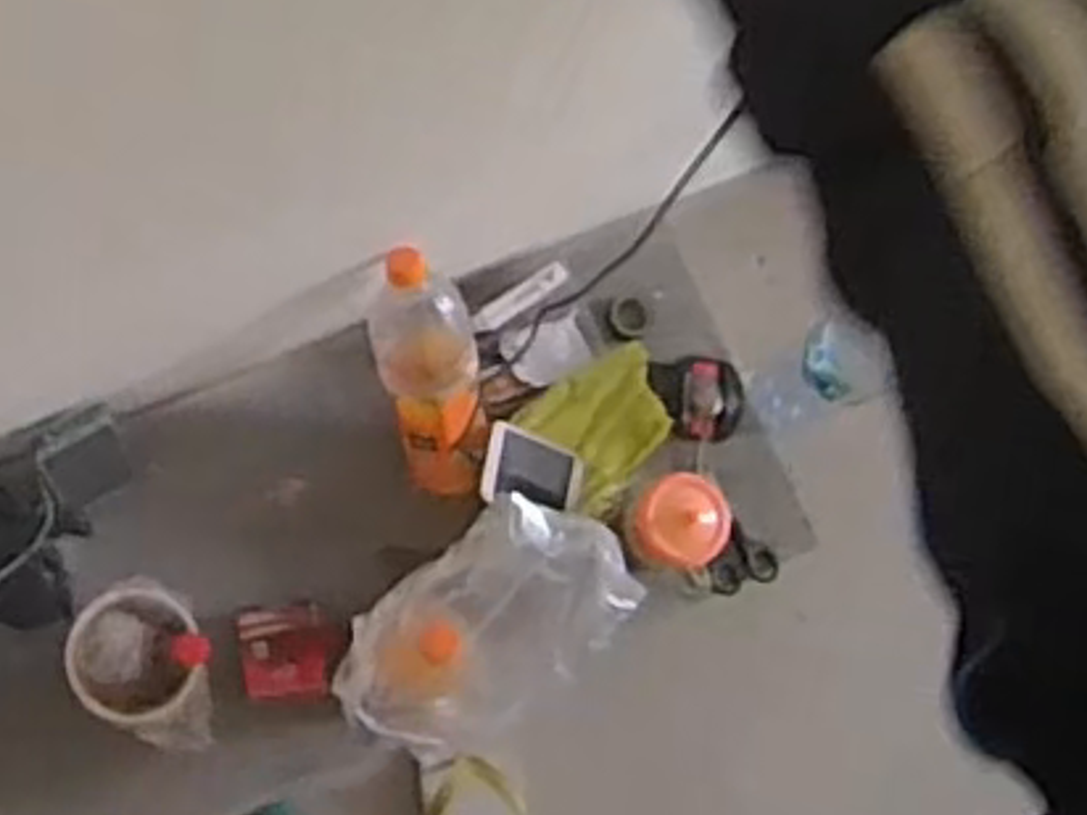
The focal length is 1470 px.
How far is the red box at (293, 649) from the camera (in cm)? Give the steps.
Opposite edges: (236, 654), (338, 654)
True size: about 9.0 cm
Apparent size = 338 - 236 = 102 px
Depth = focal length * true size / apparent size = 1470 * 9.0 / 102 = 129.7 cm
